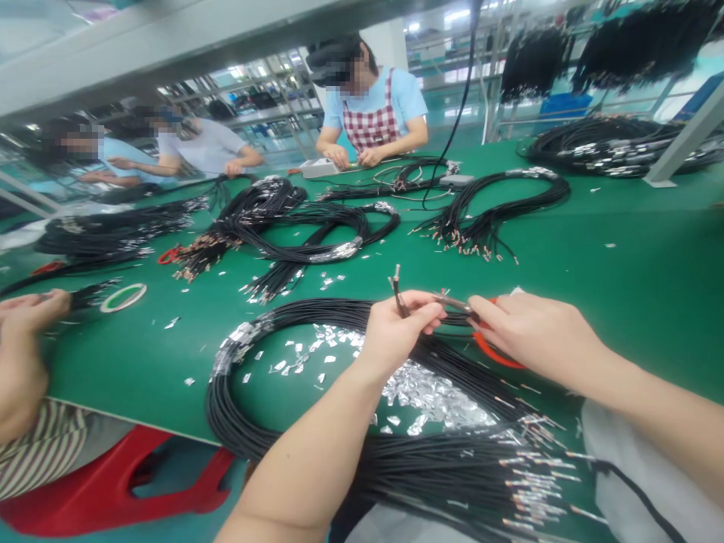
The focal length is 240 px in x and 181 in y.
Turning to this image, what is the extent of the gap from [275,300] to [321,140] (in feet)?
3.305

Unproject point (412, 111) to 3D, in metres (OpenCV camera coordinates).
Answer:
(0.199, -0.825, 0.886)

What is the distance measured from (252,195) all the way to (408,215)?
63.1 centimetres

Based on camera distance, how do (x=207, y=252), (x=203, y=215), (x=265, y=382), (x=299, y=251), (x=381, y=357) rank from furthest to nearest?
(x=203, y=215) → (x=207, y=252) → (x=299, y=251) → (x=265, y=382) → (x=381, y=357)

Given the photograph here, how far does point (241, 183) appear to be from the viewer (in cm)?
114.8

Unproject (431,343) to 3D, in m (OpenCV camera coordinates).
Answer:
(0.103, 0.139, 0.340)

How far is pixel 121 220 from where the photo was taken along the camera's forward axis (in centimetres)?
100.1

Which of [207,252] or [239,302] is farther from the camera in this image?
[207,252]

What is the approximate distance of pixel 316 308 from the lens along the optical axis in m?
0.427

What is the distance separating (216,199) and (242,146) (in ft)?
1.940

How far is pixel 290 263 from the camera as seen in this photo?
0.571 m

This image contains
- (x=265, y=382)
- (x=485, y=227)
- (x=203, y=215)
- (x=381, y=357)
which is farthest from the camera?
(x=203, y=215)

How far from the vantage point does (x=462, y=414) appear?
26.7cm

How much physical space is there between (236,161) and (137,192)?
23.12 inches

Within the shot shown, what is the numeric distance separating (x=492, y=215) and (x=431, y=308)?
404 millimetres

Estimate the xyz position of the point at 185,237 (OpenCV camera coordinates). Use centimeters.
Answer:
(-58.0, -15.0, 84.1)

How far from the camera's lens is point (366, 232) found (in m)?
0.555

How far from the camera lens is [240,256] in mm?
649

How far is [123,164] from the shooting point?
44.56 inches

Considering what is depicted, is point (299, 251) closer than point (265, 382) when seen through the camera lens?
No

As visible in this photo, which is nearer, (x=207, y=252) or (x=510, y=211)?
(x=510, y=211)

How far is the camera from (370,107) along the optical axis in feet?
2.972

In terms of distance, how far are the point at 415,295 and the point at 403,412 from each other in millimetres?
200
